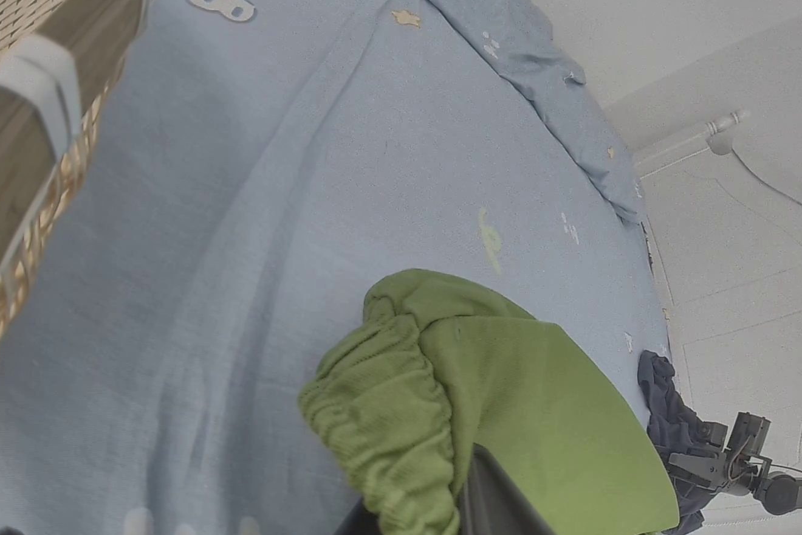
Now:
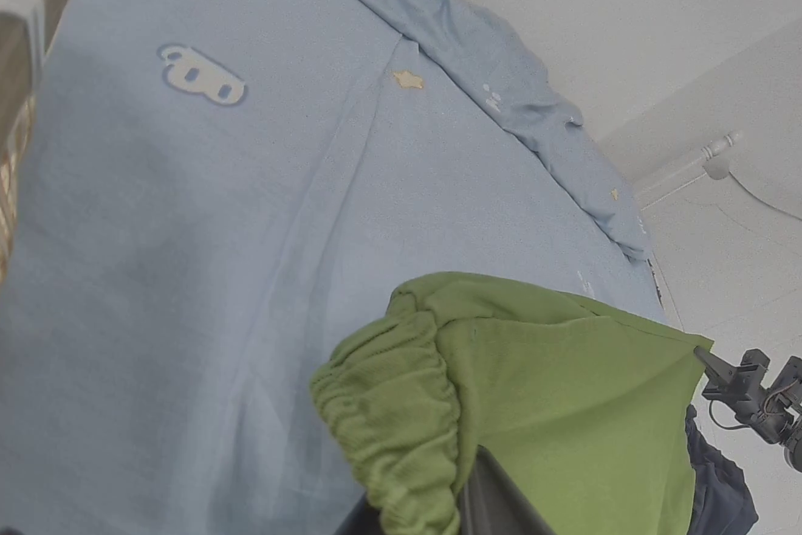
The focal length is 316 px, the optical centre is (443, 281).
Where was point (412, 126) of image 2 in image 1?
[406, 57]
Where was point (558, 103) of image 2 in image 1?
[559, 58]
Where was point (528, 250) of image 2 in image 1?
[511, 182]
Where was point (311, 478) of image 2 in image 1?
[283, 316]
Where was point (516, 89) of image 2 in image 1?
[516, 39]
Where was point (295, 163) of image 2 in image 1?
[295, 72]
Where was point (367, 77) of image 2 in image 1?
[366, 12]
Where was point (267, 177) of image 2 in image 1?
[269, 79]
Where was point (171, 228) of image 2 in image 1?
[187, 107]
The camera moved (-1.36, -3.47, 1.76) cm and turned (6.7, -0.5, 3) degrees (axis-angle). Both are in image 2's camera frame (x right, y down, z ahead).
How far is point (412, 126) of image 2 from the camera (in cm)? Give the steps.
Match in image 1: (406, 57)
Lens distortion: too large to triangulate
Depth ≈ 22.9 cm
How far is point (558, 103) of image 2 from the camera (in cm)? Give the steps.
Match in image 1: (559, 58)
Lens distortion: too large to triangulate
Depth ≈ 52.6 cm
